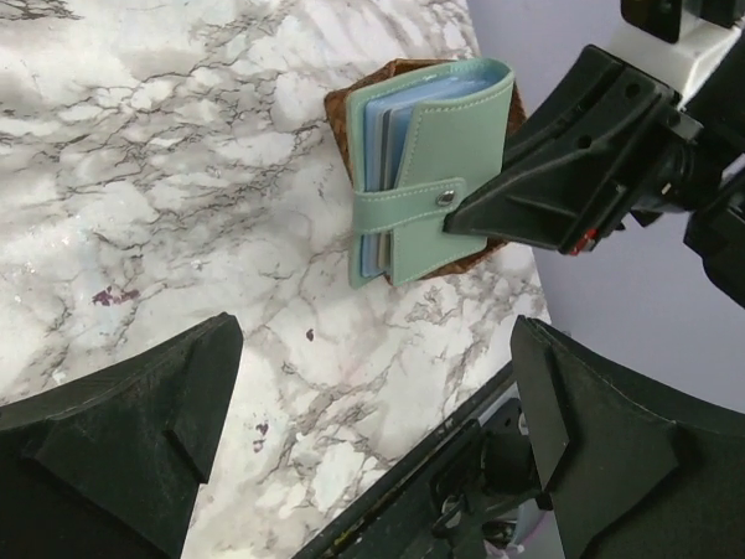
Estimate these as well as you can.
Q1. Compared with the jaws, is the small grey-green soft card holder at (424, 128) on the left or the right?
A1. Right

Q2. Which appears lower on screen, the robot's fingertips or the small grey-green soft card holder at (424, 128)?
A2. The robot's fingertips

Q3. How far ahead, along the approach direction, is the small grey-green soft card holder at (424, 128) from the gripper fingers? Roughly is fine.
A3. Approx. 0.08 m

